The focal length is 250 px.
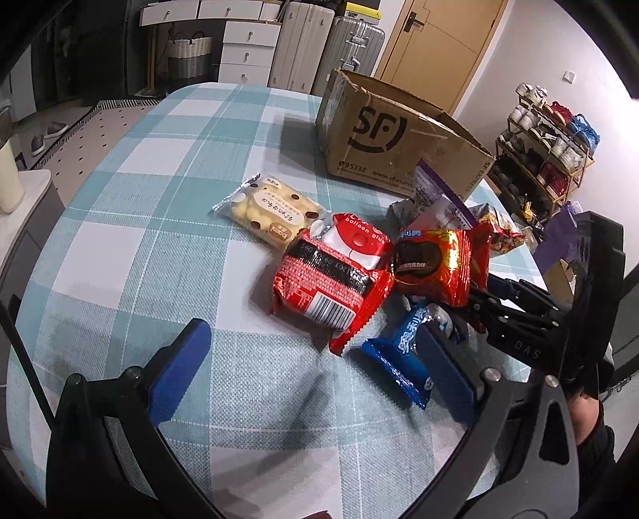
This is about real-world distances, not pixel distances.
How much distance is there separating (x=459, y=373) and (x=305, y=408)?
0.382 ft

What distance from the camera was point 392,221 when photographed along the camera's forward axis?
0.291 meters

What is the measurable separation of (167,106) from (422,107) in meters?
0.479

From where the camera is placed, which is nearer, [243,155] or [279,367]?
[279,367]

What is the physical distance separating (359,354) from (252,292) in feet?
0.323

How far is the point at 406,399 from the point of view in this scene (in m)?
0.163

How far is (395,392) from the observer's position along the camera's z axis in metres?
0.165

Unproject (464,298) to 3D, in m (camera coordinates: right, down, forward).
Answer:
(0.120, 0.039, 0.166)

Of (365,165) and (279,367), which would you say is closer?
(279,367)

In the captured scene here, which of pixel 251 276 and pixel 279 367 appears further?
pixel 251 276

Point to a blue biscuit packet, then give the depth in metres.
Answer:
[399, 359], 0.159 metres

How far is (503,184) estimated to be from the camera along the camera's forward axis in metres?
1.421

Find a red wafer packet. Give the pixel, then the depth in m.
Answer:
(332, 276), 0.168 m

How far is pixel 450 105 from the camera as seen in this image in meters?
2.195

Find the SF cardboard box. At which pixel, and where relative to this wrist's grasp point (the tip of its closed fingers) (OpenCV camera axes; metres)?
(399,136), offset (0.102, -0.168, 0.123)

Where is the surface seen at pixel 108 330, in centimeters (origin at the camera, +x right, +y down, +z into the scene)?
(-15.6, 6.2, 13.1)

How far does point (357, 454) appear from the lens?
0.128 metres

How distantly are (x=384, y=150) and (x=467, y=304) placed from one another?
0.197 metres

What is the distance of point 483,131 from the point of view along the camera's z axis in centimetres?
191.0

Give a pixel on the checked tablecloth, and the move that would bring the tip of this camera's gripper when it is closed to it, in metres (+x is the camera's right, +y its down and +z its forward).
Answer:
(120, 240), offset (-0.180, -0.044, 0.047)

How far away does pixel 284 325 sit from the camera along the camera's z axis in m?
0.179

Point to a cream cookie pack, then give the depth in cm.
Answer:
[272,216], 21.5 cm
